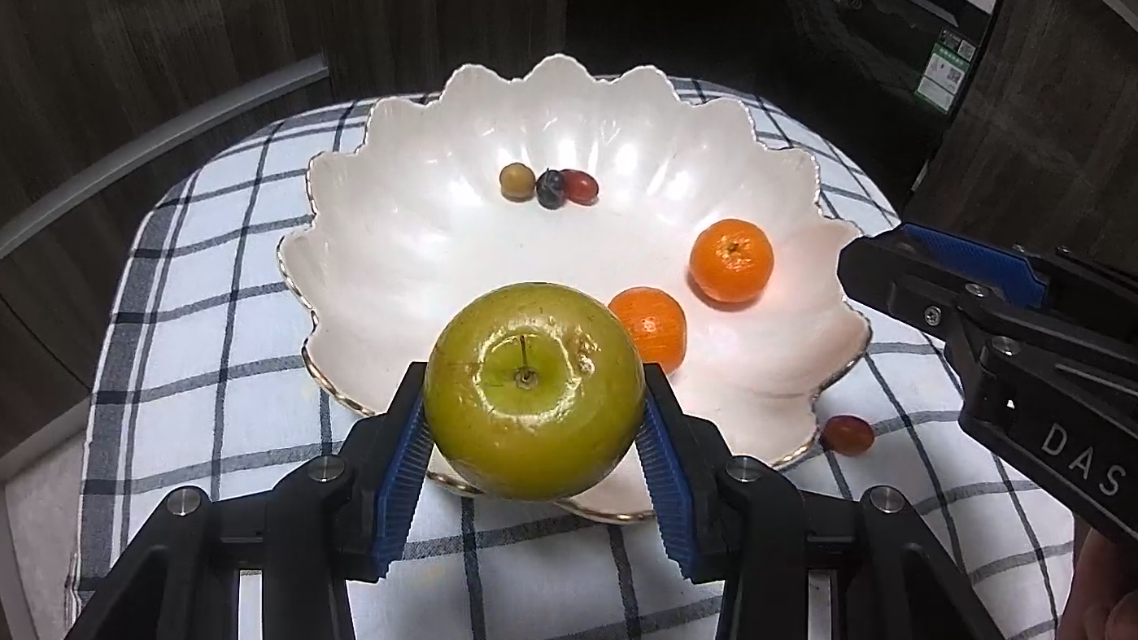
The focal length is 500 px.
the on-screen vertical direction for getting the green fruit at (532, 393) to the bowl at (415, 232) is up
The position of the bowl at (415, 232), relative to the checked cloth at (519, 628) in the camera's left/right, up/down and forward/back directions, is 2.5 inches left, 6.3 inches up and 4.9 inches forward.
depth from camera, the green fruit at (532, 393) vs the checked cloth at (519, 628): closer
